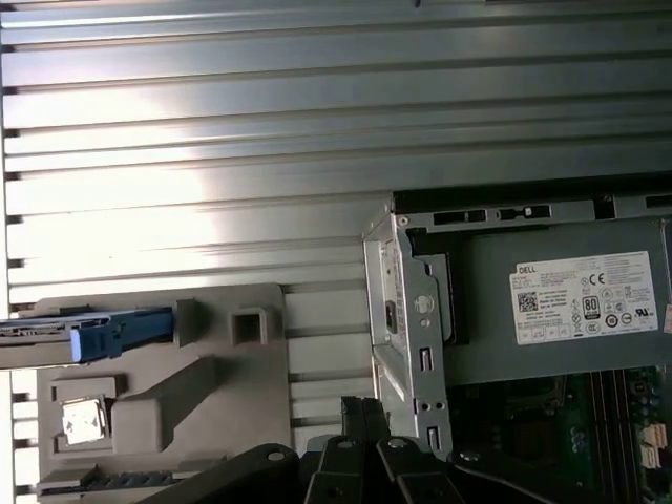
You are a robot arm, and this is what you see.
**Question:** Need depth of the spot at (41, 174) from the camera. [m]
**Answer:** It's 0.375 metres away.

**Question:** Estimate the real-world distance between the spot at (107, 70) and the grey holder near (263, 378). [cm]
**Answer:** They're about 31.6 centimetres apart.

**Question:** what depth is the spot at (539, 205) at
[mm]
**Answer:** Depth: 211 millimetres.

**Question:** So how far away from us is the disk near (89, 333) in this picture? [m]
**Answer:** That's 0.212 metres.

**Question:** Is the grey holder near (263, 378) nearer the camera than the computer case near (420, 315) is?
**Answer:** No

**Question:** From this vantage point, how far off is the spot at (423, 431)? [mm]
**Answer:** 198 millimetres from the camera.

